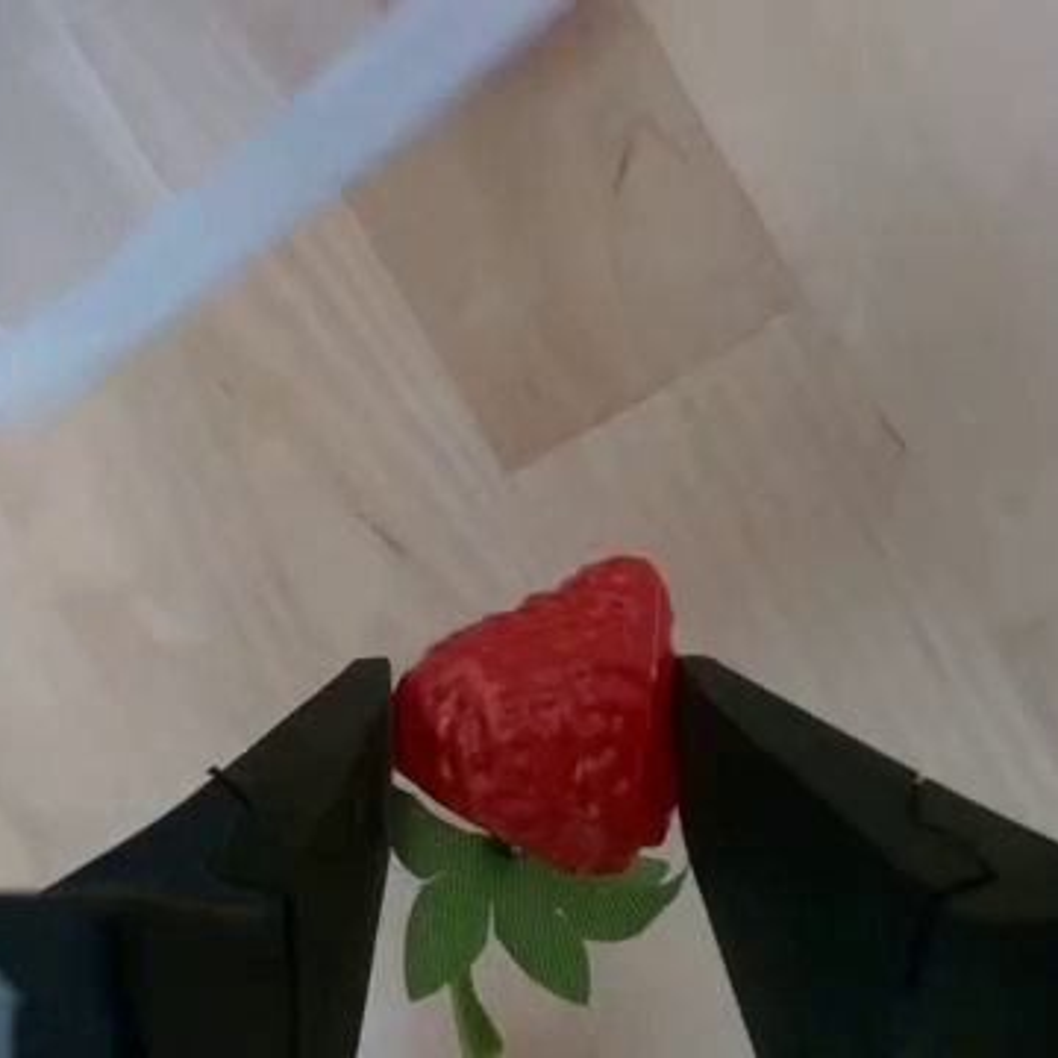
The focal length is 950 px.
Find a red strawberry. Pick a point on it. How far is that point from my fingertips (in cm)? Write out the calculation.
Where the fingertips would meet: pixel (529, 698), depth ≈ 10.9 cm
Red strawberry: pixel (536, 692), depth ≈ 9.5 cm
Ahead = object depth - fingertip depth = 9.5 - 10.9 = -1.4 cm
Right of the fingertips ≈ -0.1 cm
Down from the fingertips ≈ -0.3 cm
Distance = √(ahead² + right² + down²) = √((-1.4)² + (-0.1)² + (-0.3)²) = 1.4 cm
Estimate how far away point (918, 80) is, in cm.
11.2
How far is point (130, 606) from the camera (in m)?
0.176
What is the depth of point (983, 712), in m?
0.126
